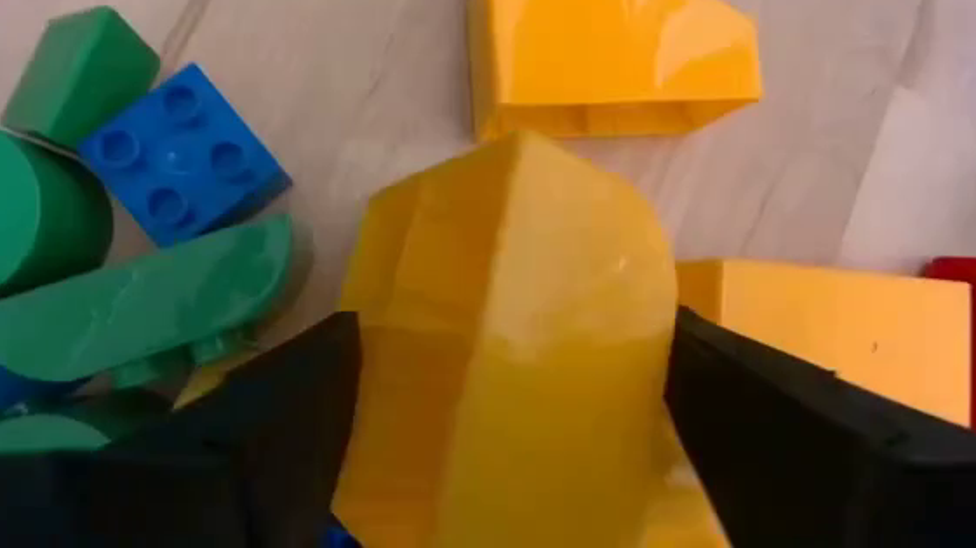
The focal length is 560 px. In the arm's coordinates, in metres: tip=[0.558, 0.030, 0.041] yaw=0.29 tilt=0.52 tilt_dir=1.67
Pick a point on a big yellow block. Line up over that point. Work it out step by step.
Big yellow block: pixel (505, 322)
Going straight down, the gripper lands at: (505, 332)
Offset right in the picture: about -0.007 m
Offset up in the picture: about 0.002 m
Picture right, in the arm's axes = (cos(yaw), sin(yaw)) = (cos(0.29), sin(0.29)) = (0.958, 0.286)
Picture up, in the arm's axes = (-sin(yaw), cos(yaw)) = (-0.286, 0.958)
Move = offset right * picture right + offset up * picture up = -0.007 * (0.958, 0.286) + 0.002 * (-0.286, 0.958) = (-0.007, 0.000) m
New position = tip + move = (0.558, 0.030) + (-0.007, 0.000) = (0.551, 0.030) m
Distance to move = sqrt((-0.007)^2 + 0.000^2) = 0.007 m
Lined up before moving (within 0.02 m)? 0.007 < 0.02, so yes
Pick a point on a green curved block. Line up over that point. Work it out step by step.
Green curved block: pixel (124, 314)
Going straight down, the gripper lands at: (505, 332)
Offset right in the picture: about -0.072 m
Offset up in the picture: about 0.003 m
Picture right, in the arm's axes = (cos(yaw), sin(yaw)) = (cos(0.29), sin(0.29)) = (0.958, 0.286)
Picture up, in the arm's axes = (-sin(yaw), cos(yaw)) = (-0.286, 0.958)
Move = offset right * picture right + offset up * picture up = -0.072 * (0.958, 0.286) + 0.003 * (-0.286, 0.958) = (-0.070, -0.018) m
New position = tip + move = (0.558, 0.030) + (-0.070, -0.018) = (0.488, 0.012) m
Distance to move = sqrt((-0.070)^2 + (-0.018)^2) = 0.072 m
Lined up before moving (within 0.02 m)? 0.072 >= 0.02, so no
